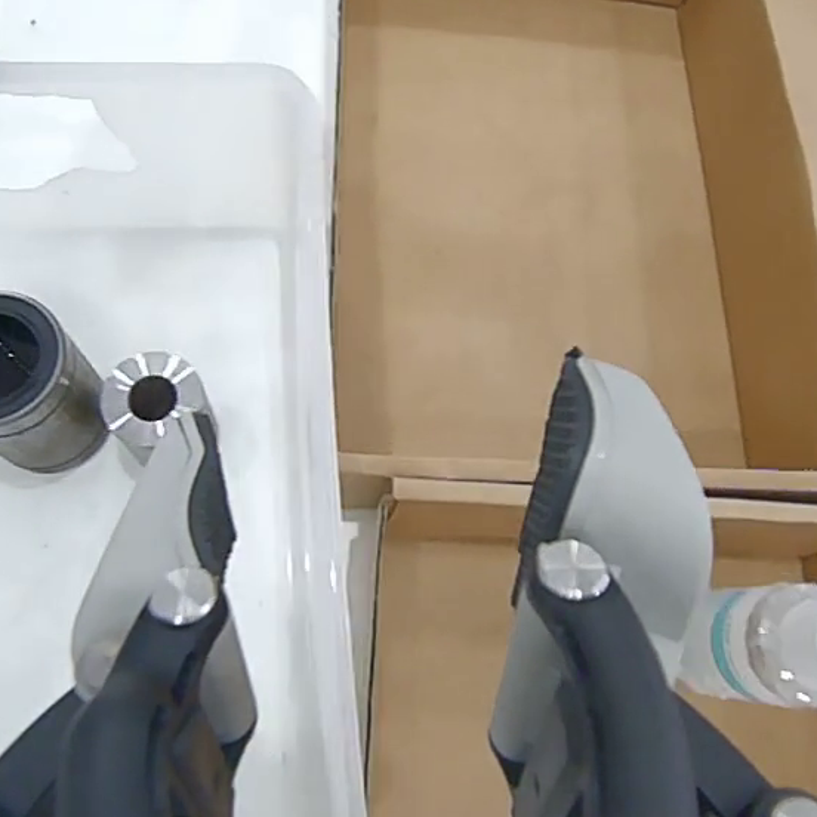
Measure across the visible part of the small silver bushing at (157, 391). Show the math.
Physical span ≈ 3.7 cm
Edges: (110, 429), (190, 366)
Span in the image = √((190 - 110)² + (429 - 366)²) = 102 px
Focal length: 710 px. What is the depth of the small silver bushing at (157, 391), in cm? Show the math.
Distance = focal length · physical span / span in the image = 710 · 3.7 / 102 = 25.8 cm
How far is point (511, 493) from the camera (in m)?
0.255
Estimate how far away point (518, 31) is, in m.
0.405
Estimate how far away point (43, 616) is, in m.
0.285
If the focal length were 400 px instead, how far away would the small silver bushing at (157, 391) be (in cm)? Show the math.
Distance = focal length · physical span / span in the image = 400 · 3.7 / 102 = 14.5 cm
